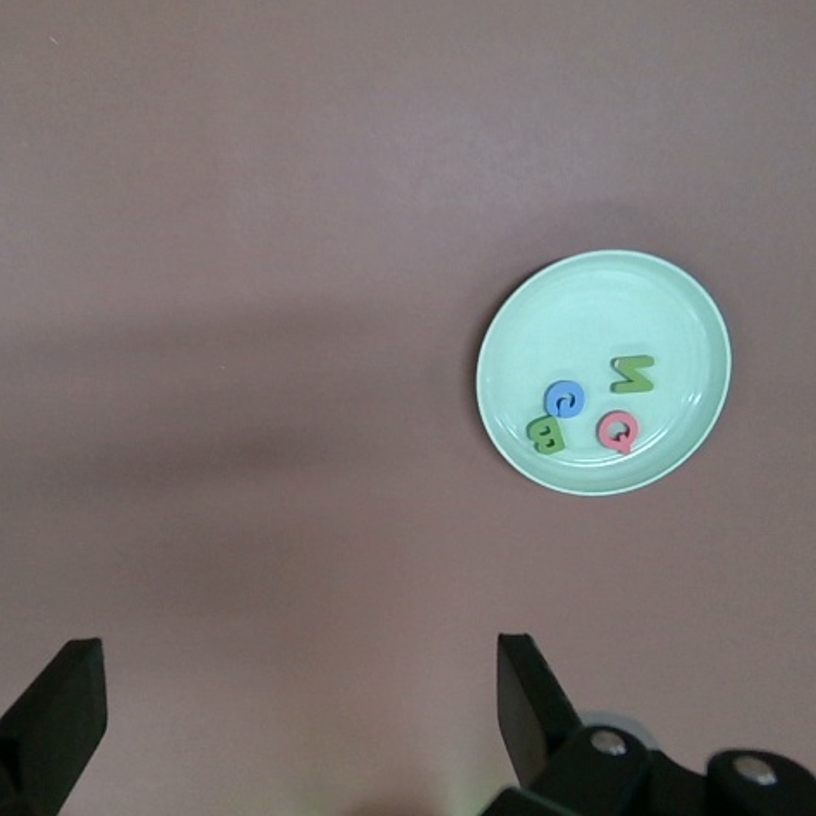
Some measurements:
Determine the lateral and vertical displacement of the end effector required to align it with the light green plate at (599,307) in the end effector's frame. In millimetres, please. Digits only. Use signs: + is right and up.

[219, 95]

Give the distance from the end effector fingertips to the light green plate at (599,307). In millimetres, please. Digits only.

450

